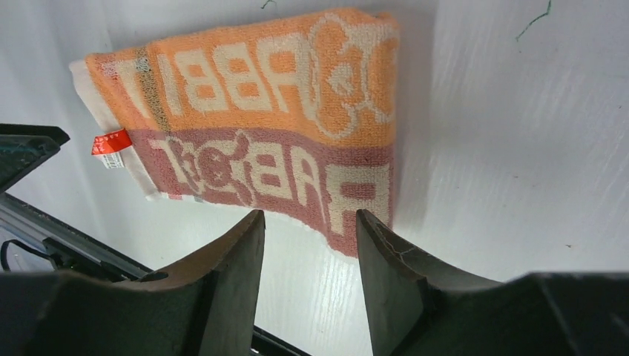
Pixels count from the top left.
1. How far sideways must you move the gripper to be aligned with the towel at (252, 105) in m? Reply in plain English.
0.036 m left or so.
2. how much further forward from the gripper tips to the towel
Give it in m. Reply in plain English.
Something like 0.080 m.
